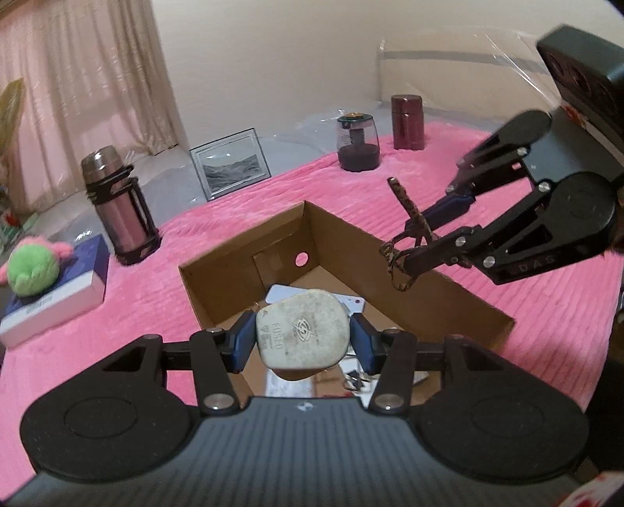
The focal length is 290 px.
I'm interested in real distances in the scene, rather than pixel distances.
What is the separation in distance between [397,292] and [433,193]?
386 mm

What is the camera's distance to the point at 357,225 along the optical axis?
0.575 m

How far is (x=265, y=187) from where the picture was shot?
0.799 m

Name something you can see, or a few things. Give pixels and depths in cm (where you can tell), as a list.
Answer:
- white-and-blue flat box (58, 304): 46.0 cm
- white plug (302, 335): 14.5 cm
- open cardboard box (448, 289): 25.5 cm
- steel flask (117, 202): 56.0 cm
- dark-bottomed clear jar (358, 142)
- pink blanket (234, 202): 75.6 cm

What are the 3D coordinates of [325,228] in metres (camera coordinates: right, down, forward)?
(0.029, -0.027, 0.417)

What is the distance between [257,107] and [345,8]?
0.841 metres

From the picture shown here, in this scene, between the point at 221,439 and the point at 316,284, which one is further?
the point at 316,284

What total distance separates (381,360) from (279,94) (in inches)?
59.55

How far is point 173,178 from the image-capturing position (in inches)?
41.93

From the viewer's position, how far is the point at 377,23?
4.570 ft

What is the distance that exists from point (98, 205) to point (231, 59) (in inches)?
40.25

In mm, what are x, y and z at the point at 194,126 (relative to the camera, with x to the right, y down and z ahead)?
(-523, -570, 1222)

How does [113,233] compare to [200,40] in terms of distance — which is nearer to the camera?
[113,233]

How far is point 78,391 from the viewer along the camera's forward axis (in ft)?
0.166

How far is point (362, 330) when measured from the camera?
125 millimetres

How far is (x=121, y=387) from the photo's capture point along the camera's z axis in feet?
0.187

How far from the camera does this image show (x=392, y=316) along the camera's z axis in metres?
0.372

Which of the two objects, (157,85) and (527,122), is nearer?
(527,122)
